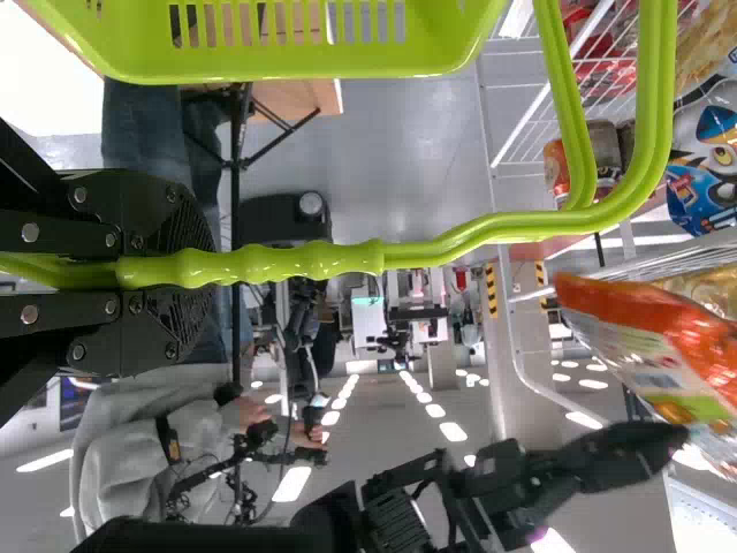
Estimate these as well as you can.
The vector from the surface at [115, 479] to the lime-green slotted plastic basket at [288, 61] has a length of 1062 millimetres.
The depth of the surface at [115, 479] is 1017 millimetres.
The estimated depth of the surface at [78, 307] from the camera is 131 millimetres.
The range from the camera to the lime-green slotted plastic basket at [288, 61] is 331 millimetres.
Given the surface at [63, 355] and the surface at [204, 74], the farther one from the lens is the surface at [204, 74].
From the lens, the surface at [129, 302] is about 150 millimetres away.
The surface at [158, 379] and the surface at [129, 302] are 1167 millimetres apart.
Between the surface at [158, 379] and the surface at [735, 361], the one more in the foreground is the surface at [735, 361].
